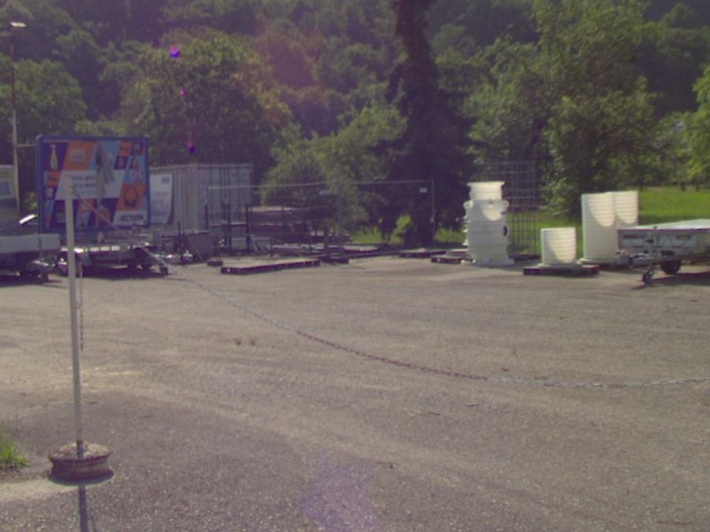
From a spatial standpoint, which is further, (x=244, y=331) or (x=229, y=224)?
(x=229, y=224)

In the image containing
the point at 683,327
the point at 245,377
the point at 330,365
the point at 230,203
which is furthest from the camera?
the point at 230,203

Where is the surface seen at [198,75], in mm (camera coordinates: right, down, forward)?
(-10605, -12559, 64775)

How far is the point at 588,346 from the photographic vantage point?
36.3 ft

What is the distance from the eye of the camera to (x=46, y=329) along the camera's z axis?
13.8 metres

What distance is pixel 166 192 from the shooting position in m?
33.6

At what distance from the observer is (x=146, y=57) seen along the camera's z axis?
66242 millimetres

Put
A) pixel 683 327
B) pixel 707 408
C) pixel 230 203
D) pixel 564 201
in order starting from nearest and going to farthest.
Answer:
pixel 707 408 → pixel 683 327 → pixel 230 203 → pixel 564 201

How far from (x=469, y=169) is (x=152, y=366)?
1946 cm

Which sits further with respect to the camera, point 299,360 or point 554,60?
point 554,60

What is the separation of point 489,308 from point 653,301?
2.46 m

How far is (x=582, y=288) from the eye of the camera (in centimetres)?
1748

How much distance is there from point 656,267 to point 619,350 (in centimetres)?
766

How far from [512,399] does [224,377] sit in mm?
2918

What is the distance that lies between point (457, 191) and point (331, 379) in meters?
20.6

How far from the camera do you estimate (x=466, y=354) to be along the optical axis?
1070 cm

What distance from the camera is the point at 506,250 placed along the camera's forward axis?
23060 mm

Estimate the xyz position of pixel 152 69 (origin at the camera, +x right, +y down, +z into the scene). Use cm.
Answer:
(-1404, -1326, 6604)

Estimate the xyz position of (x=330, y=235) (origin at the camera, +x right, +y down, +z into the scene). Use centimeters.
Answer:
(-82, -92, 2995)

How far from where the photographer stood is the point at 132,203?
29595 mm

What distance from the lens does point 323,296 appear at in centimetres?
1761

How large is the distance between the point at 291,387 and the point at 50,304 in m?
9.88

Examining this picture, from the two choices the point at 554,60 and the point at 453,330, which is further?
the point at 554,60
